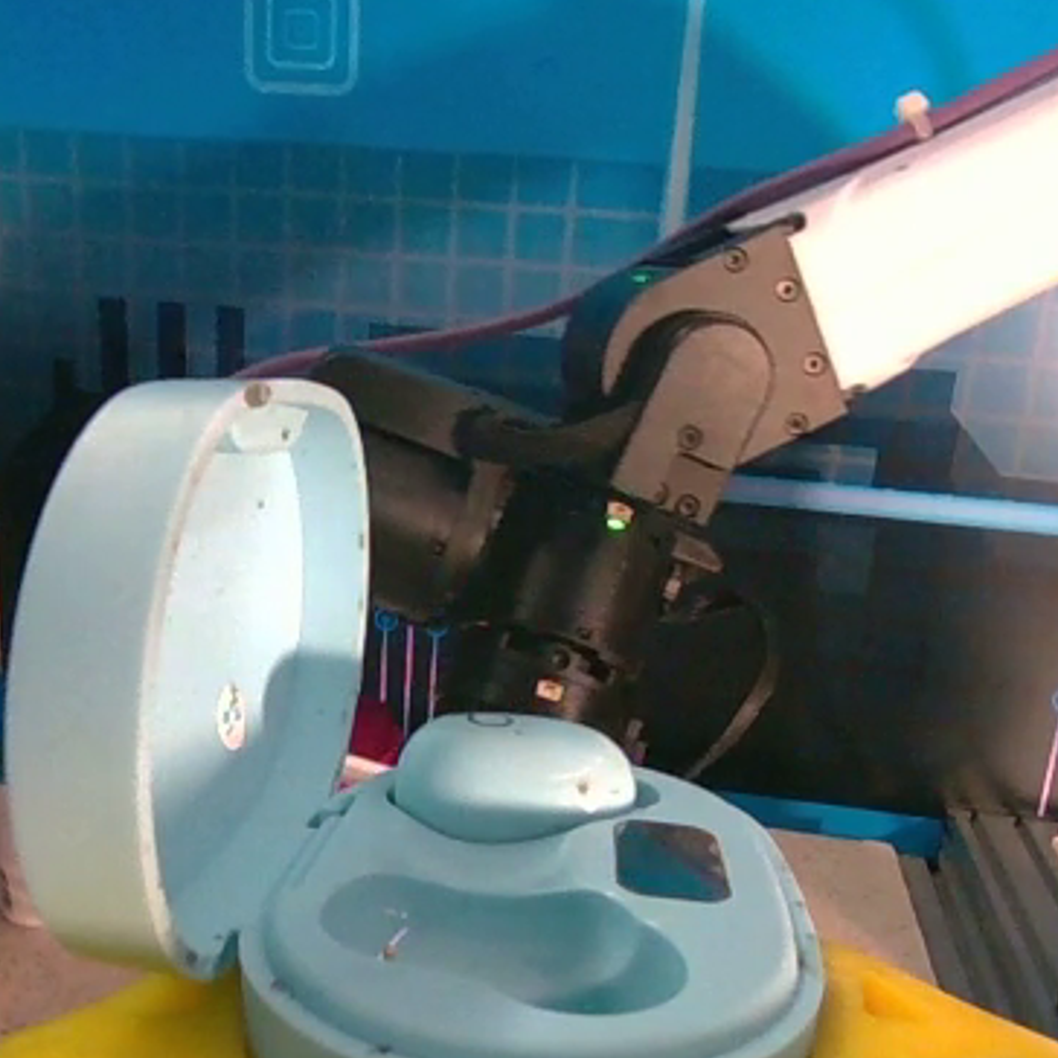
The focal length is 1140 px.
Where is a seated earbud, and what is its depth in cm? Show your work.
Pixel: (513, 777)
Endpoints: (396, 777), (635, 777)
Apparent size = 635 - 396 = 239 px
Physical size ≈ 2.0 cm
Distance from the camera = focal length × physical size / apparent size = 1140 × 2.0 / 239 = 9.5 cm
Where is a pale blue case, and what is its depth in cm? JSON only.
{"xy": [515, 1033], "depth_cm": 6.2}
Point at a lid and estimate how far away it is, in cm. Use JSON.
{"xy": [181, 681], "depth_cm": 8.2}
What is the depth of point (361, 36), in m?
0.701
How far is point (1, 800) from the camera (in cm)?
53.7
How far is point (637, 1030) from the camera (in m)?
0.063
